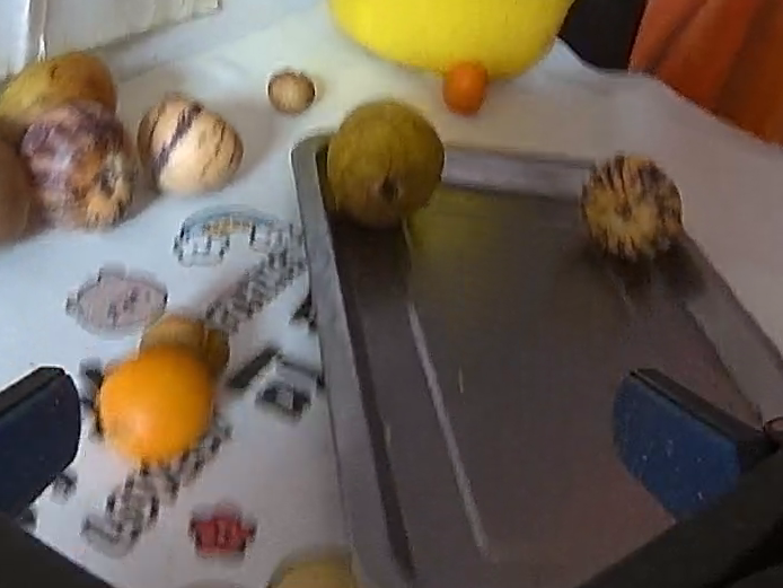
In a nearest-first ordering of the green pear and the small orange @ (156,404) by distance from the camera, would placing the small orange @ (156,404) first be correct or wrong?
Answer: Correct.
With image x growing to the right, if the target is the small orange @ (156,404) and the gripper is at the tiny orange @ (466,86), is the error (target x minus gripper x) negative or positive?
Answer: Negative.
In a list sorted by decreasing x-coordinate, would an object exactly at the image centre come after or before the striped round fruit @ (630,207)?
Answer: After.
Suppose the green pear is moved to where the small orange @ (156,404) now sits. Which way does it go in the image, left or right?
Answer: Left.
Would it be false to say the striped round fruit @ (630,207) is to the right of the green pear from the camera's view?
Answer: No.
